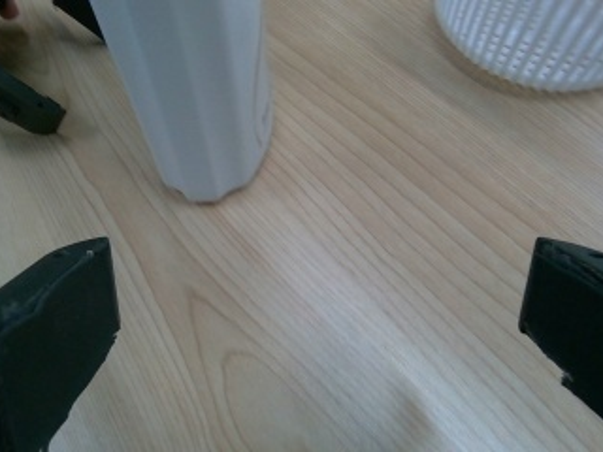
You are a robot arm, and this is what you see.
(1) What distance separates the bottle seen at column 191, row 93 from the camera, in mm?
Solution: 142 mm
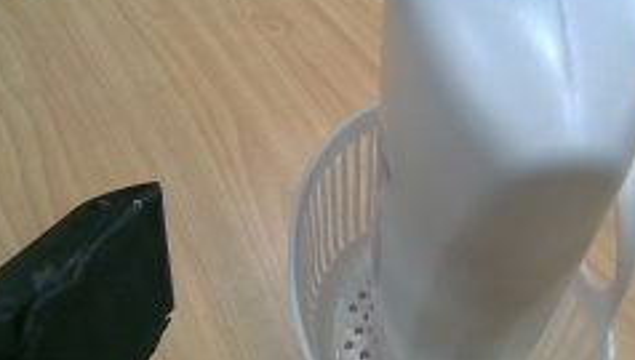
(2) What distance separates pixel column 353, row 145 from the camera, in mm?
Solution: 232 mm
